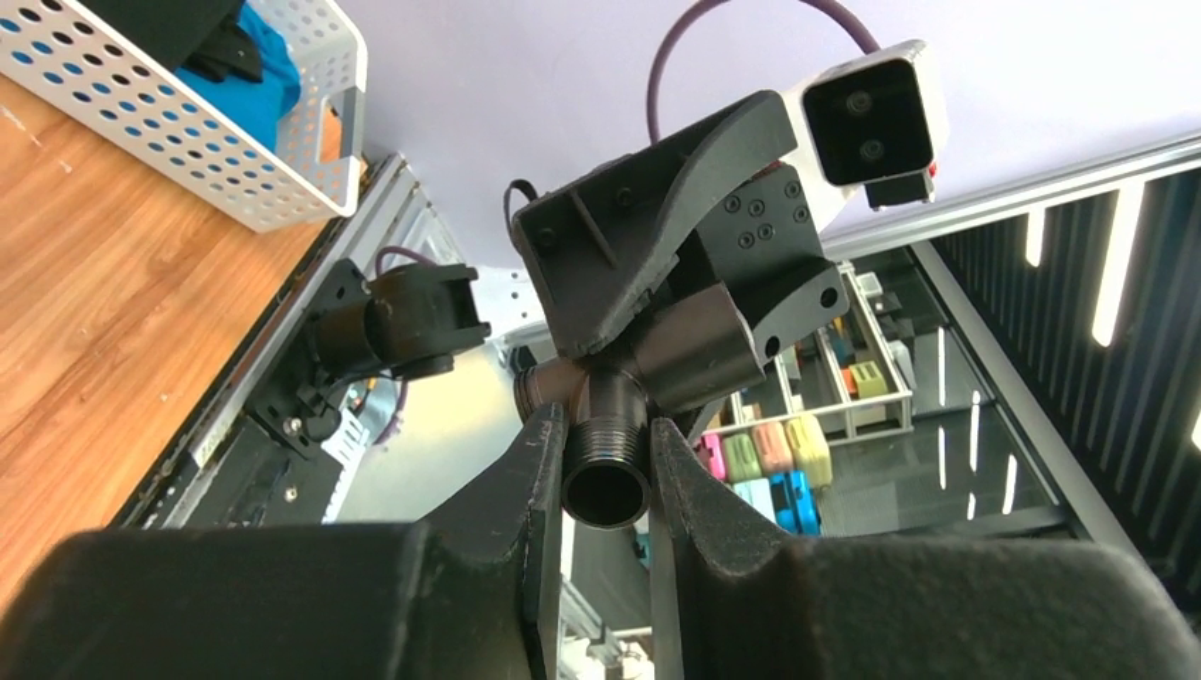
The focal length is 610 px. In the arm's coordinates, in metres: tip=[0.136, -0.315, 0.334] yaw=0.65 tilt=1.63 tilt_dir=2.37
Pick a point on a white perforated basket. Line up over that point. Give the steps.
White perforated basket: at (68, 57)
Going straight down, the gripper lands: left of the image
Error right in the image ≈ -0.128 m (measured parallel to the ground, though from here the point appears right of the landing spot)
Error up in the image ≈ 0.248 m
Image right, in the arm's axes = (cos(yaw), sin(yaw)) = (cos(0.65), sin(0.65)) = (0.796, 0.605)
Image up, in the arm's axes = (-sin(yaw), cos(yaw)) = (-0.605, 0.796)
Move = error right * image right + error up * image up = -0.128 * (0.796, 0.605) + 0.248 * (-0.605, 0.796) = (-0.252, 0.120) m
Target = tip + move = (0.136, -0.315) + (-0.252, 0.120) = (-0.116, -0.195) m
Length of the move = sqrt((-0.252)^2 + 0.120^2) = 0.279 m
Lined up already (within 0.02 m)? 0.279 >= 0.02, so no
